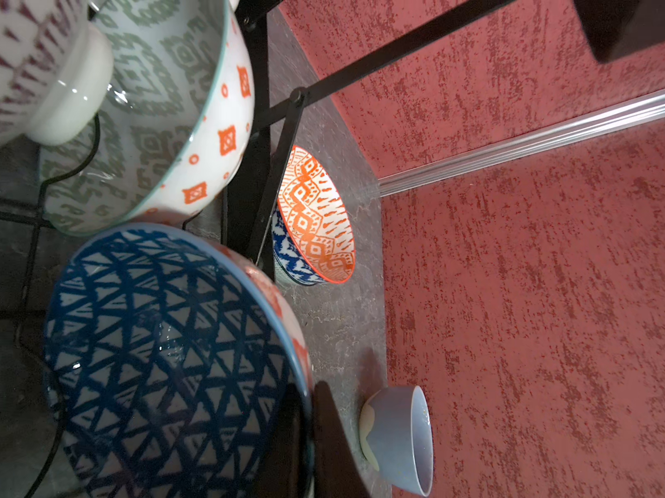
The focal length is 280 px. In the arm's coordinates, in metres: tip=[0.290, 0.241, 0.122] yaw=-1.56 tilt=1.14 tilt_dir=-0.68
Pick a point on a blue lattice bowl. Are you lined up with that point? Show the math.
Blue lattice bowl: at (176, 351)
Going straight down, the gripper lands at: (160, 382)
Offset right in the image ≈ 0.004 m
Offset up in the image ≈ 0.014 m
Image right, in the arm's axes = (cos(yaw), sin(yaw)) = (cos(-1.56), sin(-1.56)) = (0.011, -1.000)
Image up, in the arm's axes = (-sin(yaw), cos(yaw)) = (1.000, 0.011)
Move = offset right * image right + offset up * image up = 0.004 * (0.011, -1.000) + 0.014 * (1.000, 0.011) = (0.014, -0.004) m
Goal = tip + move = (0.290, 0.241) + (0.014, -0.004) = (0.304, 0.237) m
Length of the move = sqrt(0.014^2 + (-0.004)^2) = 0.015 m
Lined up (within 0.02 m)? 0.015 < 0.02, so yes
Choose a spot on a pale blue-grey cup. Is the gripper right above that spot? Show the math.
Pale blue-grey cup: at (395, 433)
Going straight down, the gripper lands at: (160, 382)
Offset right in the image ≈ 0.311 m
Offset up in the image ≈ -0.086 m
Image right, in the arm's axes = (cos(yaw), sin(yaw)) = (cos(-1.56), sin(-1.56)) = (0.011, -1.000)
Image up, in the arm's axes = (-sin(yaw), cos(yaw)) = (1.000, 0.011)
Move = offset right * image right + offset up * image up = 0.311 * (0.011, -1.000) + (-0.086) * (1.000, 0.011) = (-0.083, -0.312) m
Goal = tip + move = (0.290, 0.241) + (-0.083, -0.312) = (0.207, -0.071) m
Length of the move = sqrt((-0.083)^2 + (-0.312)^2) = 0.323 m
Lined up (within 0.02 m)? 0.323 >= 0.02, so no
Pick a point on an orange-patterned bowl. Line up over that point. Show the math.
Orange-patterned bowl: at (315, 220)
Going straight down, the gripper lands at: (160, 382)
Offset right in the image ≈ 0.145 m
Offset up in the image ≈ 0.128 m
Image right, in the arm's axes = (cos(yaw), sin(yaw)) = (cos(-1.56), sin(-1.56)) = (0.011, -1.000)
Image up, in the arm's axes = (-sin(yaw), cos(yaw)) = (1.000, 0.011)
Move = offset right * image right + offset up * image up = 0.145 * (0.011, -1.000) + 0.128 * (1.000, 0.011) = (0.130, -0.144) m
Goal = tip + move = (0.290, 0.241) + (0.130, -0.144) = (0.420, 0.097) m
Length of the move = sqrt(0.130^2 + (-0.144)^2) = 0.194 m
Lined up before the move (within 0.02 m)? 0.194 >= 0.02, so no
